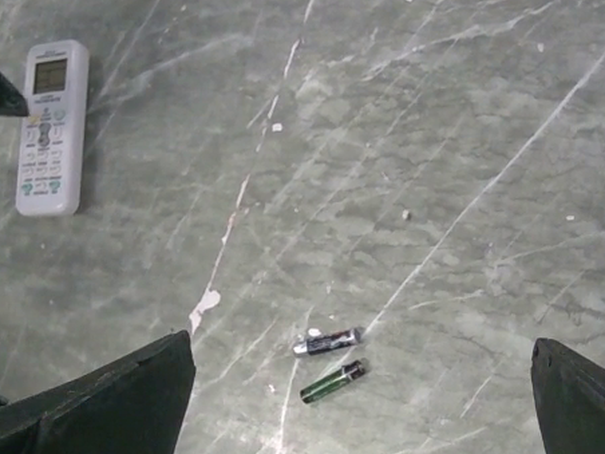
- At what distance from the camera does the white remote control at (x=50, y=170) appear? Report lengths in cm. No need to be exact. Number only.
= 42
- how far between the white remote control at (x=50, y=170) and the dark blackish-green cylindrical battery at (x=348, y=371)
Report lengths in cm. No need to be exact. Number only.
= 27
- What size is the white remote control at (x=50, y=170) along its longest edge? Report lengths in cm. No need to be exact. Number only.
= 13
